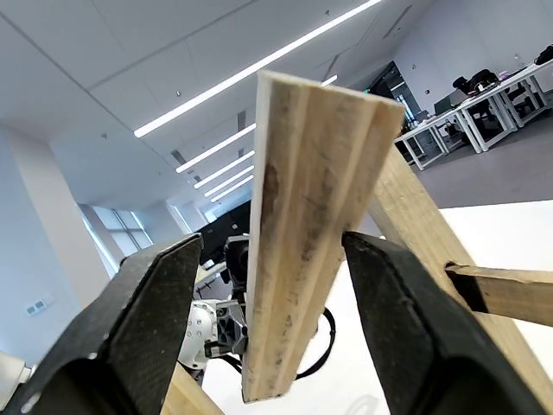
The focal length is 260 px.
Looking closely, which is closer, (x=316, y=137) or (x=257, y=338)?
(x=316, y=137)

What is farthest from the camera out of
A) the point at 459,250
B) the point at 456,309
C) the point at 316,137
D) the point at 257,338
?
the point at 459,250

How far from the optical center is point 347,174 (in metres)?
0.085

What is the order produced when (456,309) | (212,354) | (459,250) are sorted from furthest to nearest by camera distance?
(212,354), (459,250), (456,309)

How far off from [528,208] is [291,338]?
1.722 feet

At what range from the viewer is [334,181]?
8.7 centimetres

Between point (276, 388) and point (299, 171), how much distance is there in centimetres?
13.0

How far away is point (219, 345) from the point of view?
266 mm

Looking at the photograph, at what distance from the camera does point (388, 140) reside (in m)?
0.082

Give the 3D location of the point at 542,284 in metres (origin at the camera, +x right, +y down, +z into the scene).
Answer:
(0.117, 0.026, 0.113)

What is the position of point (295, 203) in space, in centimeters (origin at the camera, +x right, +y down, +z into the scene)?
(0.8, -0.7, 9.0)

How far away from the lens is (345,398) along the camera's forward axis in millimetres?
311

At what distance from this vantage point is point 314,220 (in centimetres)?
9.4

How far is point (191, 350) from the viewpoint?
0.303 meters

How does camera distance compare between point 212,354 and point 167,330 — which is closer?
point 167,330

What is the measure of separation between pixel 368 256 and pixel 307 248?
0.025 m

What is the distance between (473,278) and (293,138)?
13.2 cm

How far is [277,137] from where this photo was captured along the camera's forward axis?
3.10 inches

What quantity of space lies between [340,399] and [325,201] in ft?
1.040

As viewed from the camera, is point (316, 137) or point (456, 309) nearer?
point (456, 309)

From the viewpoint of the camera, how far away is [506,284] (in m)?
0.127

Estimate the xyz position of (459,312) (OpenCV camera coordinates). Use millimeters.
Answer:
(40, 19, 57)

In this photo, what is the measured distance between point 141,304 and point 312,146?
0.207 ft
